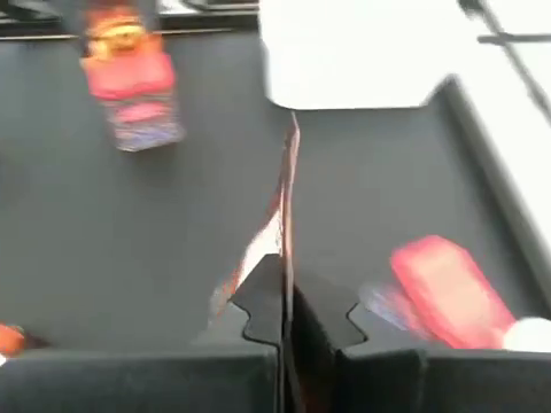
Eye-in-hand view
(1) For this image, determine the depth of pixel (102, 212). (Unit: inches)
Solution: roughly 13.4 inches
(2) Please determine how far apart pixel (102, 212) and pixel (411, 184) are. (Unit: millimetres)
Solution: roughly 306 millimetres
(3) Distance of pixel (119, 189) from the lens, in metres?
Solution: roughly 0.355 metres
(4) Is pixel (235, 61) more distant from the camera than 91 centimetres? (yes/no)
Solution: no
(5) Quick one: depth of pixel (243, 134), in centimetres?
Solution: roughly 40.4 centimetres
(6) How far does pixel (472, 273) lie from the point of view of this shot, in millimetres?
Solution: roughly 253 millimetres
